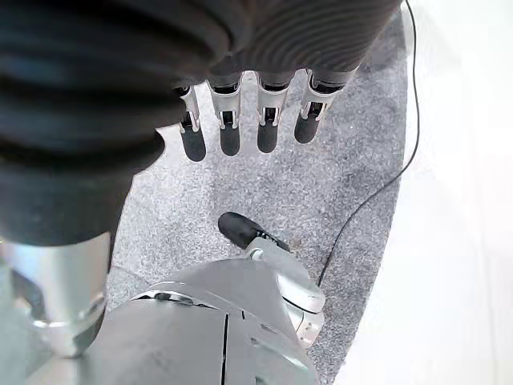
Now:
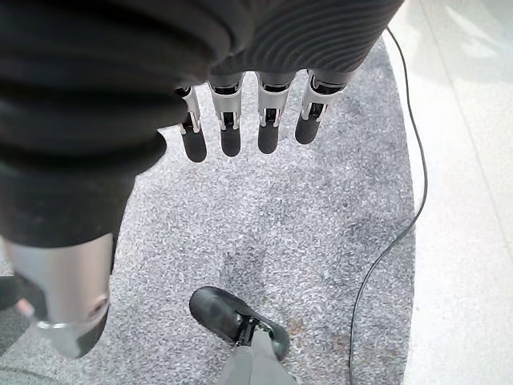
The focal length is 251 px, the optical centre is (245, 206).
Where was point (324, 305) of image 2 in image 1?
[318, 232]
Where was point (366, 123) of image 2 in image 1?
[373, 88]
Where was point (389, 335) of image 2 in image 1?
[366, 256]
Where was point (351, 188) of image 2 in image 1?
[352, 145]
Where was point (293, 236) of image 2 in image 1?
[300, 180]
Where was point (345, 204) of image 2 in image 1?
[345, 157]
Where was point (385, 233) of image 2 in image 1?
[374, 182]
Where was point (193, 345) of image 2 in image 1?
[220, 251]
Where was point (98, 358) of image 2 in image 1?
[153, 256]
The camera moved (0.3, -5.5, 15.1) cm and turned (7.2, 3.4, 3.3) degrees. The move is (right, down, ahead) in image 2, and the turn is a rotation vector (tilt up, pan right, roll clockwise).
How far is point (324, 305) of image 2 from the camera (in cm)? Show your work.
Same point in image 1: (318, 232)
Lens distortion: small
Without the rotation = (318, 232) rotated by (-7.2, -3.4, -3.3) degrees = (306, 260)
Shift in y = 260 - 305 = -45 px
Pixels from centre = 260 - 206 = 54 px
Depth = (focal length * move down - pixels from centre * move ahead) / shift = (251 * (-5.5) - 54 * 15.1) / (-45) = (-1380.5 - 815.4) / (-45) = -2195.9 / (-45) = 48.8 cm
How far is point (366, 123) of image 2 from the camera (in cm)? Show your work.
Same point in image 1: (373, 88)
Lens distortion: small
Without the rotation = (373, 88) rotated by (-7.2, -3.4, -3.3) degrees = (344, 121)
Shift in x = 344 - 366 = -22 px
Pixels from centre = 344 - 245 = 99 px
Depth = (focal length * move right - pixels from centre * move ahead) / shift = (251 * 0.3 - 99 * 15.1) / (-22) = (75.3 - 1494.9) / (-22) = -1419.6 / (-22) = 64.5 cm
